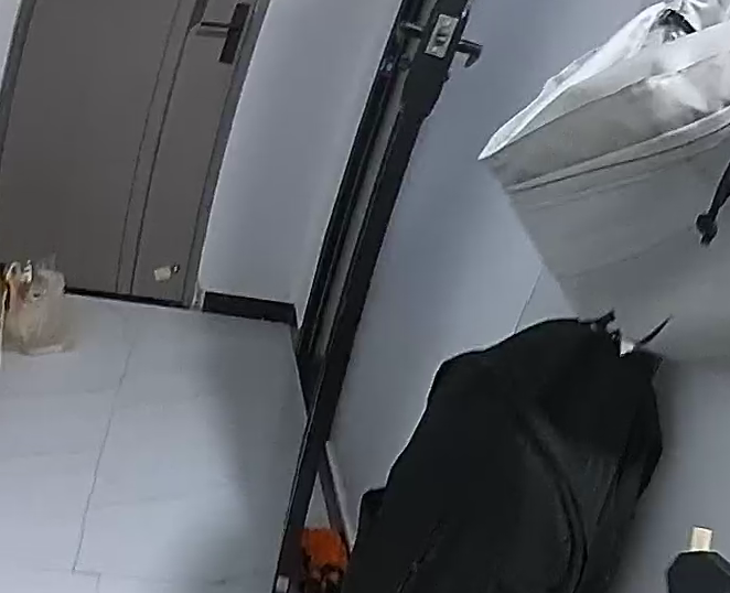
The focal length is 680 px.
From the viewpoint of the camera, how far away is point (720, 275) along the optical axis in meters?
0.34

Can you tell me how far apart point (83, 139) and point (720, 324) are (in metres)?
2.26

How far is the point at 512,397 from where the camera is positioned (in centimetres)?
48.9

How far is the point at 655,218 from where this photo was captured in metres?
0.33

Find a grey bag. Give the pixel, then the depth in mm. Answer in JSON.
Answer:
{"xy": [707, 158], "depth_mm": 285}

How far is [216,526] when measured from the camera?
4.290 feet

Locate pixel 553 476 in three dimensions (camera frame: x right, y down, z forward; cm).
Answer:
(12.8, 12.1, 43.7)

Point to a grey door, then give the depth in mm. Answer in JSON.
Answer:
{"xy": [142, 39], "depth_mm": 2118}

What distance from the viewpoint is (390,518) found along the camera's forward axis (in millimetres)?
598

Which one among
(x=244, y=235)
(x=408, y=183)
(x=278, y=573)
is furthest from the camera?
(x=244, y=235)

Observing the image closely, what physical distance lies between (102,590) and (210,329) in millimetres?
1299

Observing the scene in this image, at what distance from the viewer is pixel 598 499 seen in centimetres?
43.1

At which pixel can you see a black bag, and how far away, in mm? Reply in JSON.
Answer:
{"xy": [518, 513], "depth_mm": 440}

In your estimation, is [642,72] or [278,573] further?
[278,573]

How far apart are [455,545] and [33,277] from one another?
1726 mm

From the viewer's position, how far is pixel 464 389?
21.37 inches

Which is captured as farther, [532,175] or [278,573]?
[278,573]

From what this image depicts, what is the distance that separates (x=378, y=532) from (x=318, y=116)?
1900mm

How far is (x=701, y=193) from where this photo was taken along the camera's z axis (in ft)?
0.99

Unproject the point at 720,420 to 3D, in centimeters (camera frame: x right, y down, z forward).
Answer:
(25.4, 8.0, 43.4)
